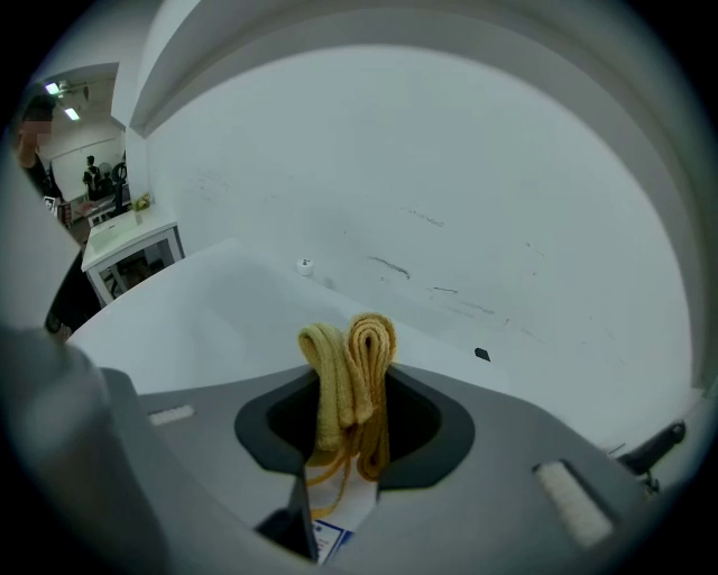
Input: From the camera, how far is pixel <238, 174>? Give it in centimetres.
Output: I'd estimate 33 centimetres.
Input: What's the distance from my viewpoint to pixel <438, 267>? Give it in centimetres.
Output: Close to 26 centimetres.
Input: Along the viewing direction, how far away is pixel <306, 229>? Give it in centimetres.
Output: 33 centimetres from the camera.
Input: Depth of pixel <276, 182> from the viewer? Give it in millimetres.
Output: Somewhere near 303 millimetres.
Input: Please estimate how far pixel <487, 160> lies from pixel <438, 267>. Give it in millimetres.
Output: 173 millimetres or so.
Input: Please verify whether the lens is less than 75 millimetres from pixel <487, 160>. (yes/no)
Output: No.
